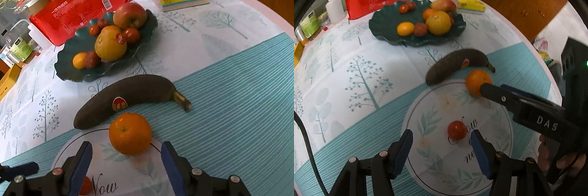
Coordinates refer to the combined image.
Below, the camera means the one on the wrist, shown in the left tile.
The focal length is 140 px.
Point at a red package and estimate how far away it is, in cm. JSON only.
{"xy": [79, 9], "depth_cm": 32.0}
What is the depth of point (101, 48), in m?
0.207
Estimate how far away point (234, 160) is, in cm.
10.8
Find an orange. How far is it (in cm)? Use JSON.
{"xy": [130, 132], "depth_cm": 13.3}
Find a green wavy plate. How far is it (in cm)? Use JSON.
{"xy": [64, 64], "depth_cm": 28.3}
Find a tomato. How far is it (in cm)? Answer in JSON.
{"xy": [86, 188], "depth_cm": 14.2}
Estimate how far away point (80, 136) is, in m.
0.196
